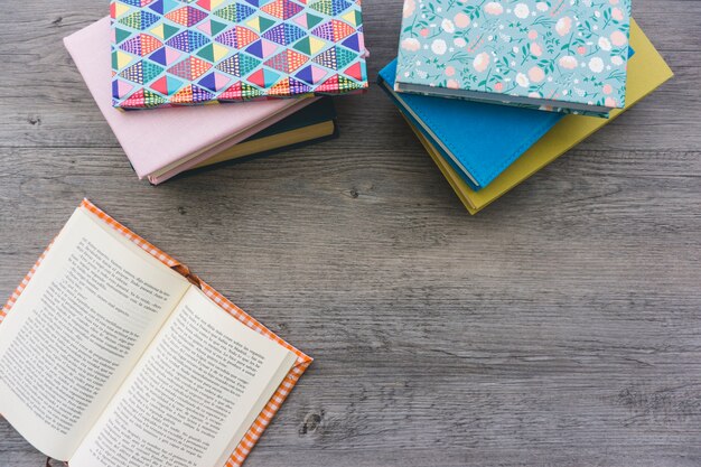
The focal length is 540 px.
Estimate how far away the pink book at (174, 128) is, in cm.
64.4
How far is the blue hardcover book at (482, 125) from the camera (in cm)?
66.7
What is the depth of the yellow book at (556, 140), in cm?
71.0
